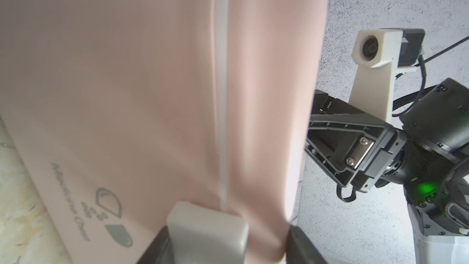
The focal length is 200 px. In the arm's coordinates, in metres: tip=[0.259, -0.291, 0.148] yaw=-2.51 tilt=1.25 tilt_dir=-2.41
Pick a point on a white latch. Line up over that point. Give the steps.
White latch: at (210, 237)
Spot straight below the gripper: (66, 181)
Error right in the picture ≈ -0.015 m, after correcting for the viewing angle (in raw pixels, the point is right of the landing spot)
Error up in the picture ≈ 0.012 m, after correcting for the viewing angle (in raw pixels, the point is below the landing spot)
Picture right, in the arm's axes = (cos(yaw), sin(yaw)) = (cos(-2.51), sin(-2.51)) = (-0.807, -0.590)
Picture up, in the arm's axes = (-sin(yaw), cos(yaw)) = (0.590, -0.807)
Move = error right × picture right + error up × picture up = -0.015 × (-0.807, -0.590) + 0.012 × (0.590, -0.807) = (0.019, -0.001) m
Goal = tip + move = (0.259, -0.291) + (0.019, -0.001) = (0.278, -0.292) m
Length of the move = √(0.019² + (-0.001)²) = 0.019 m
Lined up before moving (within 0.02 m)? 0.019 < 0.02, so yes
